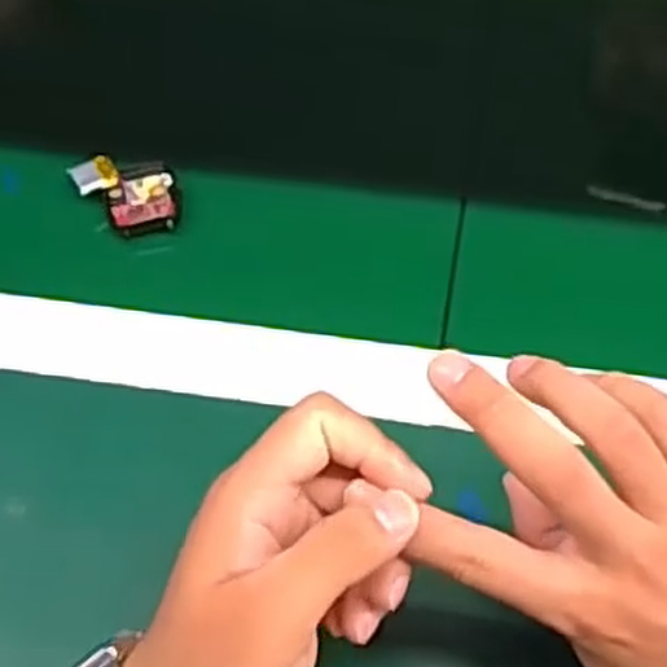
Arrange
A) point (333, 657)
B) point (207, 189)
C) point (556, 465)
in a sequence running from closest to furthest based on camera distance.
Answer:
1. point (556, 465)
2. point (333, 657)
3. point (207, 189)

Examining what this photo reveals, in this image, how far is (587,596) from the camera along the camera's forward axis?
306 mm

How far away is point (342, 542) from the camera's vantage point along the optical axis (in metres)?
0.297

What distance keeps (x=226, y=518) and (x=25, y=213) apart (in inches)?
11.34

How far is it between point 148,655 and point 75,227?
0.909 feet

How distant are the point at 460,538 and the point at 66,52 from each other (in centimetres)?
115.9

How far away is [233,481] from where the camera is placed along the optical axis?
1.021 ft

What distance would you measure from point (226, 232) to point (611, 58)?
2.479ft

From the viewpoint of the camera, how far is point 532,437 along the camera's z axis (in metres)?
0.298

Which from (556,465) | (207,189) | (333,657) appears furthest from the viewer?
(207,189)

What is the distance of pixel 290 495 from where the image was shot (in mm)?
314

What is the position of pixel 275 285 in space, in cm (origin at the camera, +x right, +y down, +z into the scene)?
(-3.0, -2.5, 53.8)

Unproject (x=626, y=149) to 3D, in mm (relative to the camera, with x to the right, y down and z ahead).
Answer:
(346, -216, 1171)

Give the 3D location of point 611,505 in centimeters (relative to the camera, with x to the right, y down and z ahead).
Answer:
(8.6, 5.3, 30.1)

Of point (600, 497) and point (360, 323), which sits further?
point (360, 323)

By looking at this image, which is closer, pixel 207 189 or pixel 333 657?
pixel 333 657

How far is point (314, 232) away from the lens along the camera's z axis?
53.7 centimetres

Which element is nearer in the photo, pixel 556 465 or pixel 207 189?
pixel 556 465

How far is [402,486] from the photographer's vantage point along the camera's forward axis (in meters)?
0.315

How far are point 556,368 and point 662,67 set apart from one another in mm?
906

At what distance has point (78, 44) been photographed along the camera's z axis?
1329 millimetres

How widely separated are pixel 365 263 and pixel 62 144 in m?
0.946

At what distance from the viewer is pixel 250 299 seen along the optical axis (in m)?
0.538
